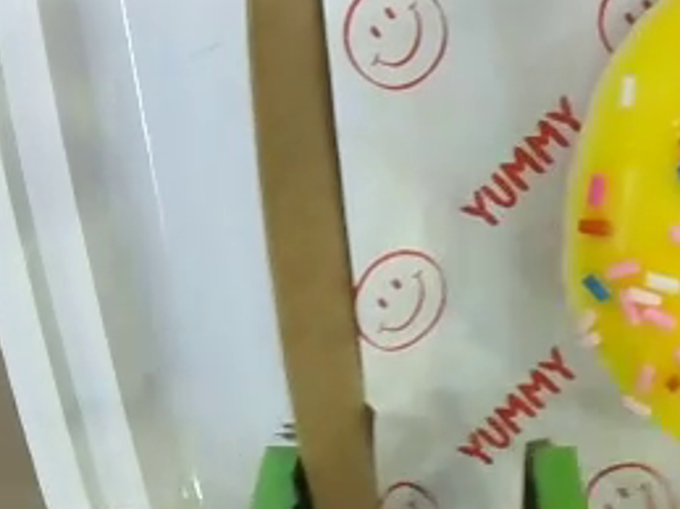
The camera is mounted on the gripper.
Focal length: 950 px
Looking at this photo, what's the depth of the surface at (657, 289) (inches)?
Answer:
5.1
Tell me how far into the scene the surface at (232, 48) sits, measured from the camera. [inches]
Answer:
6.2
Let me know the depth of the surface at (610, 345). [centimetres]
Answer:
13.8
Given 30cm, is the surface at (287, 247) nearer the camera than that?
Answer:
yes
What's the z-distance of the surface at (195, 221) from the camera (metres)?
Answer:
0.166
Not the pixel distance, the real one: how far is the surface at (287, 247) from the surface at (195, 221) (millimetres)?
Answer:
27
